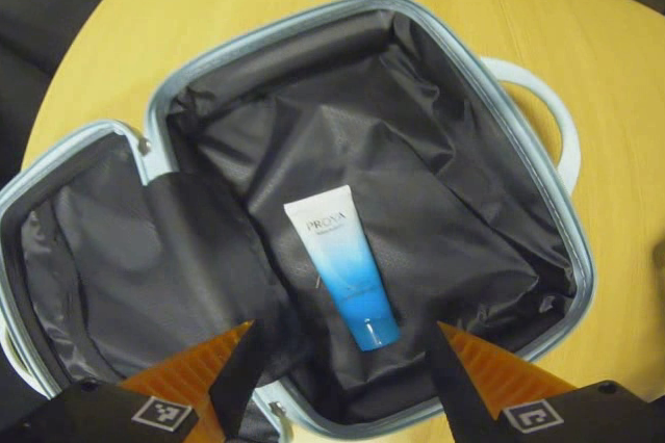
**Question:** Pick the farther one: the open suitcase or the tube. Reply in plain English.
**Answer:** The tube is more distant.

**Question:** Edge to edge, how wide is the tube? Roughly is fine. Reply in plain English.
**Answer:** Close to 42 mm.

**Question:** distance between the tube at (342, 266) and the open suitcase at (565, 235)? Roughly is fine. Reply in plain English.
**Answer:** ~152 mm

